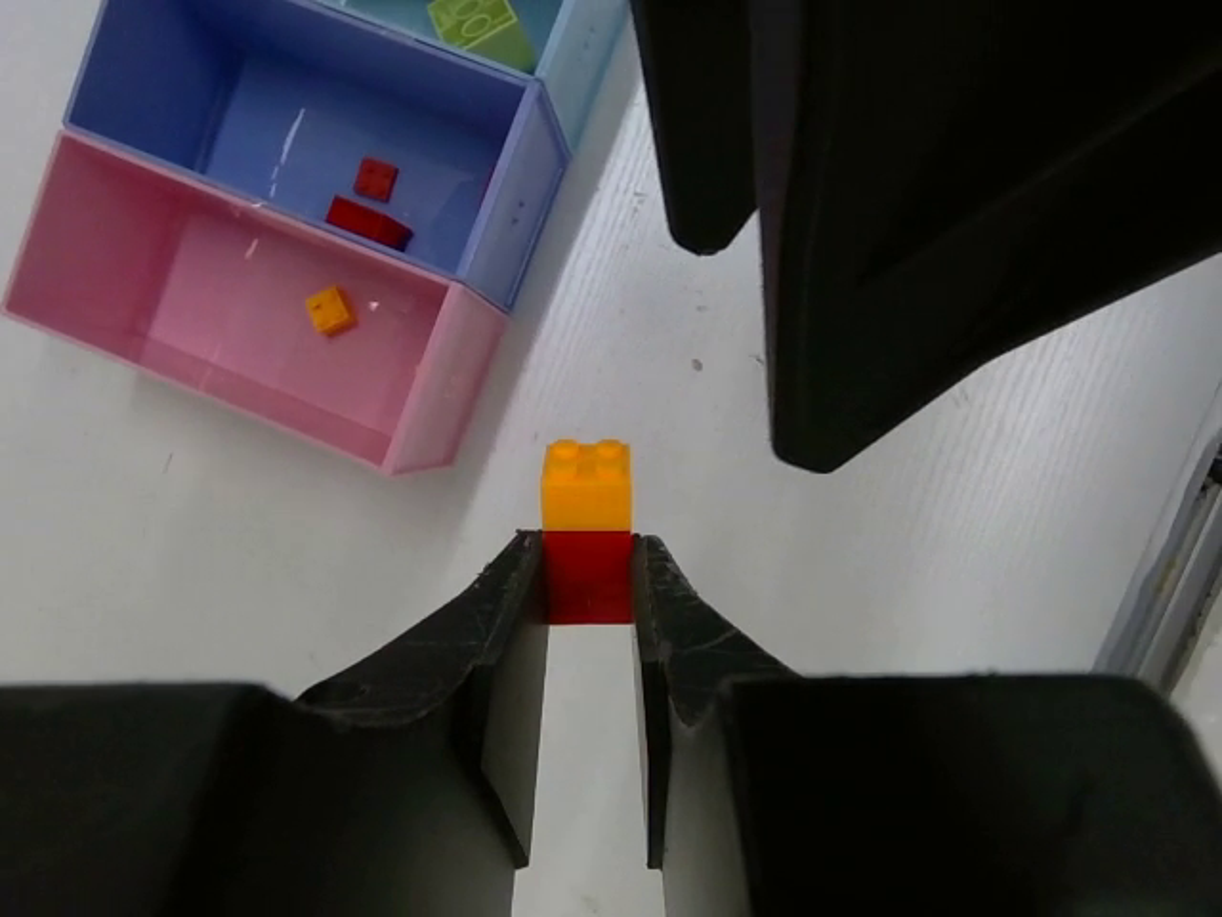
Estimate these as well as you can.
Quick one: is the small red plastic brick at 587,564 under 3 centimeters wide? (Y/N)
Y

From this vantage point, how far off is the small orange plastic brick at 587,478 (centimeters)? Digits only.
13.3

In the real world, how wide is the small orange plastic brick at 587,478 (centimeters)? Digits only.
1.6

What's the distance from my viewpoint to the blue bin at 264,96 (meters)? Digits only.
0.337

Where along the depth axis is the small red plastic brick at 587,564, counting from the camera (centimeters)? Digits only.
13.6

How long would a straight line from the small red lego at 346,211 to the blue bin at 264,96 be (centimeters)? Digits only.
7.1

